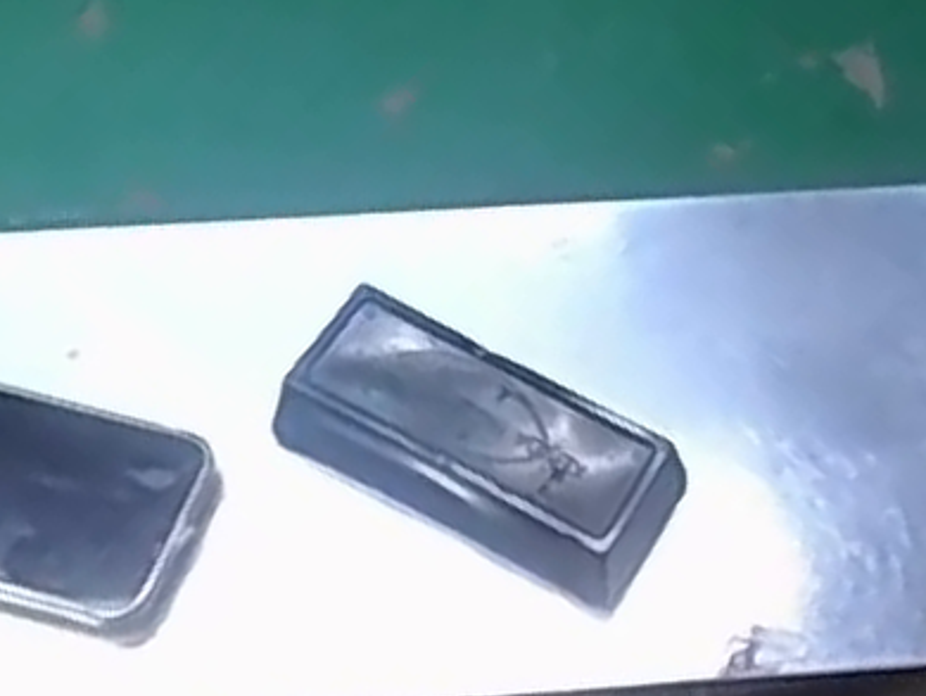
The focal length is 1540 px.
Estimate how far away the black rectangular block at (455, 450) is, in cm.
61.0
